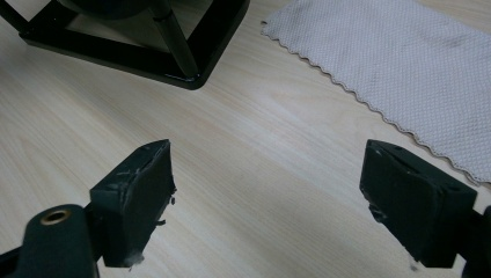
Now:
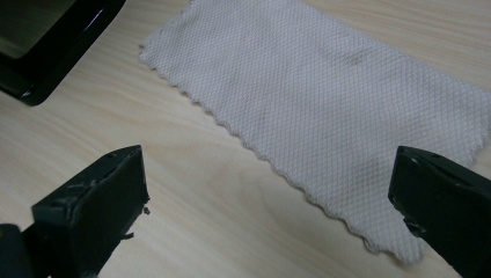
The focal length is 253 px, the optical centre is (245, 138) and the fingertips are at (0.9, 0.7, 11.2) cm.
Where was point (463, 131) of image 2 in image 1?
out of view
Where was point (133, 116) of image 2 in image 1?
[261, 73]
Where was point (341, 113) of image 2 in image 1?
[442, 82]
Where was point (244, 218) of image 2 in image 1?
[361, 151]
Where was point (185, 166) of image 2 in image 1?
[308, 111]
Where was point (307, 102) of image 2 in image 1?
[412, 72]
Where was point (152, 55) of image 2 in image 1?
[274, 29]
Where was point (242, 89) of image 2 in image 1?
[355, 59]
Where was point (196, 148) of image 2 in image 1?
[316, 99]
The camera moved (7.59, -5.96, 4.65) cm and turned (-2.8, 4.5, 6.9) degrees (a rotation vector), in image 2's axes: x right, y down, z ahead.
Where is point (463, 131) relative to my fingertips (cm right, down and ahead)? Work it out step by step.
Same point in image 1: out of view, so can't triangulate
Estimated depth: about 15.8 cm
Right of the camera: about 13.8 cm
Down from the camera: about -0.5 cm
From the fingertips = (right, down, depth) - fingertips = (13.8, -0.5, 15.8) - (0.9, 0.7, 11.2) = (12.9, -1.2, 4.6) cm
Between the fingers? no
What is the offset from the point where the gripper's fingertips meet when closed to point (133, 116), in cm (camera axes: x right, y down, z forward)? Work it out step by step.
Same point in image 1: (261, 73)
Lens distortion: small
Corrected for the turn = (261, 73) rotated by (2.8, -4.5, -6.9) degrees = (232, 59)
Parallax in x = 232 - 133 = 99 px
Pixels from centre = 232 - 245 = -13 px
Depth = (focal length * move right - pixels from centre * move ahead) / parallax = (253 * 7.59 - (-13) * 4.65) / 99 = (1920.27 - (-60.45)) / 99 = 1980.72 / 99 = 20.0 cm
Right of the camera = (x - centre x) * depth / focal length = (133 - 245) * 20.0 / 253 = -8.9 cm
Down from the camera = (y - centre y) * depth / focal length = (116 - 138) * 20.0 / 253 = -1.7 cm
From the fingertips = (right, down, depth) - fingertips = (-8.9, -1.7, 20.0) - (0.9, 0.7, 11.2) = (-9.8, -2.4, 8.8) cm
Between the fingers? no
